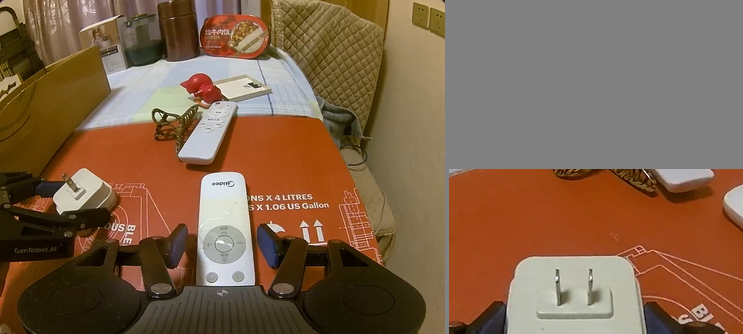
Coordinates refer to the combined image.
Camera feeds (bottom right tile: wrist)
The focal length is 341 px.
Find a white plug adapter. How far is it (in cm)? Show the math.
Position in the image: (574, 329)
Endpoints: (505, 325), (645, 325)
Size in pixels = 645 - 505 = 140 px
True size ≈ 5.5 cm
Depth = focal length * true size / size in pixels = 341 * 5.5 / 140 = 13.4 cm
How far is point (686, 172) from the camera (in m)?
0.229
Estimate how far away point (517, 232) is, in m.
0.212
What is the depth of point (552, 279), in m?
0.143
